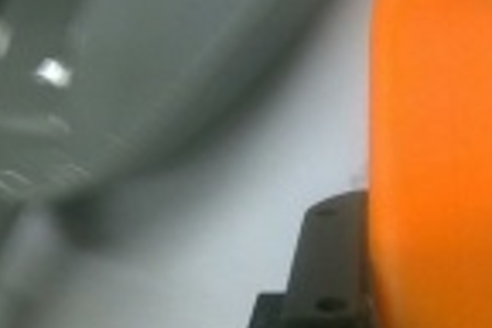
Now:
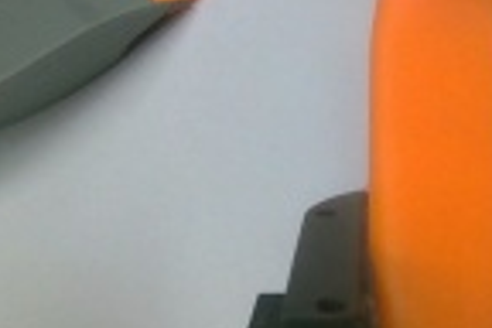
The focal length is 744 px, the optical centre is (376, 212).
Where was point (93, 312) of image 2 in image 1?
out of view
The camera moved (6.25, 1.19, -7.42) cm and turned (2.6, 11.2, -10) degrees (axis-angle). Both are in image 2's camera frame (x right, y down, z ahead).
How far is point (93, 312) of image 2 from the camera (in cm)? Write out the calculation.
Match in image 1: out of view, so can't triangulate
Estimated depth ≈ 23.2 cm
